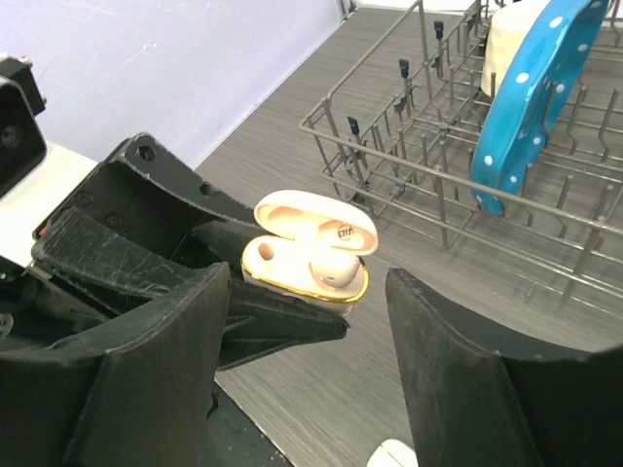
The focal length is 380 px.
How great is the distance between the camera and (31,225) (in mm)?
155

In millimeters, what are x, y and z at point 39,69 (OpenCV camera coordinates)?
(-362, -217, 499)

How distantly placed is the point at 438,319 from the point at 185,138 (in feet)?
2.23

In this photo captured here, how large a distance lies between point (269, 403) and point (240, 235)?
279 mm

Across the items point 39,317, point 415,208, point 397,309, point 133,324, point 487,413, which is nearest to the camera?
point 487,413

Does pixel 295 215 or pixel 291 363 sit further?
pixel 291 363

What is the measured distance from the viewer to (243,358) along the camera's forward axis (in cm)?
18.3

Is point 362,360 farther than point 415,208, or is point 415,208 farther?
point 415,208

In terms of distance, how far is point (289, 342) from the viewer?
17.4cm

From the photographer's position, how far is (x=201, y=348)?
0.382 ft

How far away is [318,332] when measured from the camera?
16.1 centimetres

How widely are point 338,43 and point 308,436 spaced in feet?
2.19

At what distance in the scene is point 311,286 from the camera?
150 mm

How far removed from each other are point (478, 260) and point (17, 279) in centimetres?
39.3

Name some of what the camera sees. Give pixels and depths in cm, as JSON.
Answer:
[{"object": "charging case", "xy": [310, 274], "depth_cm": 15.2}]

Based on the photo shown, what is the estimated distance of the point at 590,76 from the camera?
488 mm

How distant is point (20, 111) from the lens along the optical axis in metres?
0.14

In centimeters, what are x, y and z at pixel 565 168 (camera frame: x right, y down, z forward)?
(28.5, -7.3, 42.7)
